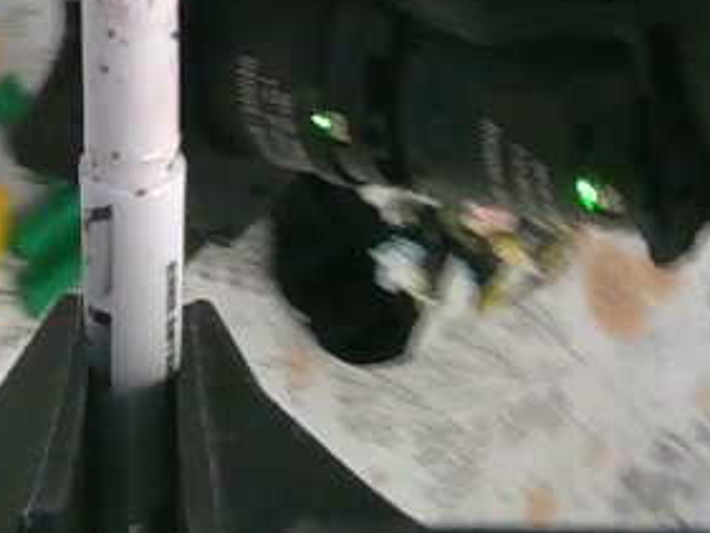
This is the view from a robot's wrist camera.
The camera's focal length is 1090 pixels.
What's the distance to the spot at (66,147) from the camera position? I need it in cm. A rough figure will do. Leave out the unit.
33
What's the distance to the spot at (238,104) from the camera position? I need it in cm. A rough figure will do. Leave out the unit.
25
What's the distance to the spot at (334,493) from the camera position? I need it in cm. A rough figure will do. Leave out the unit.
8
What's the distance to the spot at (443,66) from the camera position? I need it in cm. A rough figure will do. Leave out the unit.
22
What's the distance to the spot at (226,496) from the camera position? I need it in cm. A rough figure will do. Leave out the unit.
8
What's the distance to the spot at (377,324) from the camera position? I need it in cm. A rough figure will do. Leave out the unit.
41
